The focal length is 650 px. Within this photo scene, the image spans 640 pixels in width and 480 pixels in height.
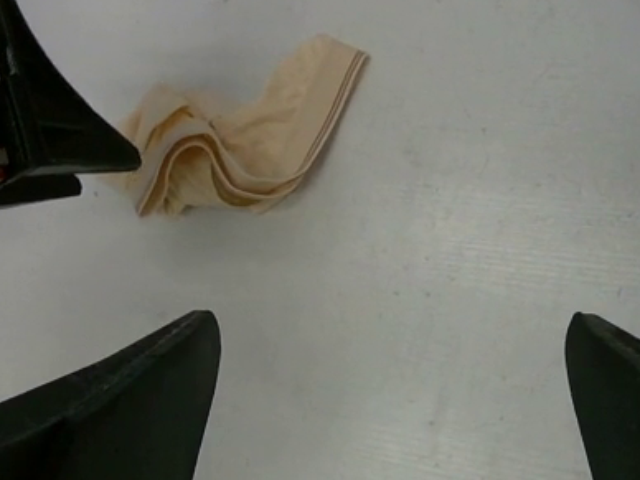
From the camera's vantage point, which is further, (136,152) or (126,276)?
(126,276)

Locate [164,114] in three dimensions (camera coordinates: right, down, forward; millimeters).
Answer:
(-124, -101, 537)

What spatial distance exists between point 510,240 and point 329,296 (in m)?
0.143

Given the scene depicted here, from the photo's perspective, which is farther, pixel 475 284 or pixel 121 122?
pixel 121 122

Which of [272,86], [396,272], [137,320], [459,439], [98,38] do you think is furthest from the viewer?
[98,38]

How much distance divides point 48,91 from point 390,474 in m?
0.328

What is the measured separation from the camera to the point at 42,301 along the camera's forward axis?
2.072 feet

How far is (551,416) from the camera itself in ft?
1.337

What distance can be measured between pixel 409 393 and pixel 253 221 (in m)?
0.186

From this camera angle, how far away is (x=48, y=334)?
0.622 metres

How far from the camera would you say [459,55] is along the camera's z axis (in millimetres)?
467

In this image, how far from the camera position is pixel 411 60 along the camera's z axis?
0.484 m

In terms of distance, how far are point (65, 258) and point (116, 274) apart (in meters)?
0.065

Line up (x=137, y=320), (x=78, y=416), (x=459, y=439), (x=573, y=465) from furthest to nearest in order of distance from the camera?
(x=137, y=320), (x=459, y=439), (x=573, y=465), (x=78, y=416)

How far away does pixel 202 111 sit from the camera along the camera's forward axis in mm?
555

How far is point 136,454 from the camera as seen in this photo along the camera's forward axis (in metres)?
0.108

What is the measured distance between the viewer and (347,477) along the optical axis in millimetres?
469

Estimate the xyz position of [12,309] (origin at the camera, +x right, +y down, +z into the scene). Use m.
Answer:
(-0.289, 0.066, 0.648)

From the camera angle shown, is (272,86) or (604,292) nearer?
(604,292)

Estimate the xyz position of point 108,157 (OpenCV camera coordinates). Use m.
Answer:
(-0.127, -0.050, 0.409)

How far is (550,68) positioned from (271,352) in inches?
11.59

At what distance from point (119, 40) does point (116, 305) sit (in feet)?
0.811

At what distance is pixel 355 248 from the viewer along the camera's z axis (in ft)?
1.600
